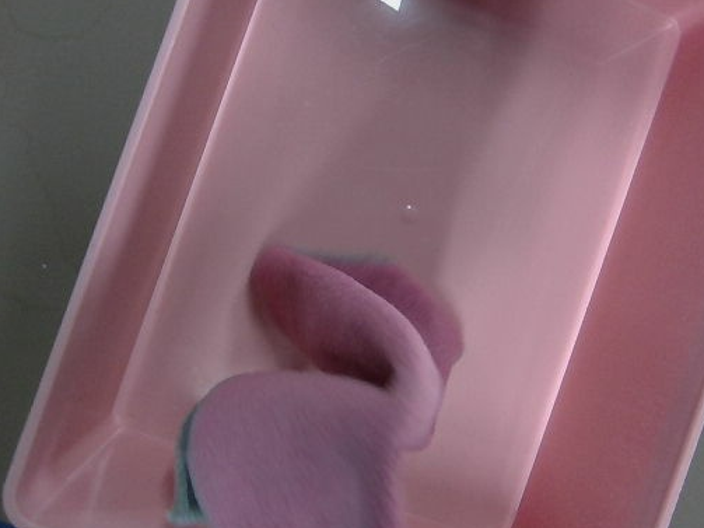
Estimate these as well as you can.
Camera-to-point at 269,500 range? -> ~19.7cm
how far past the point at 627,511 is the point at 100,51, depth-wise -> ~4.6cm
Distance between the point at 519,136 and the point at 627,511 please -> ~18.8cm
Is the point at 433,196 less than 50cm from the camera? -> Yes
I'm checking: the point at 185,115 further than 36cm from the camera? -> No
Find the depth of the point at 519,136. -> ~34.4cm
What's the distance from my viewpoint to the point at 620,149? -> ~35.1cm
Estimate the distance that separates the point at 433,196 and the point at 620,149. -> ~10.8cm
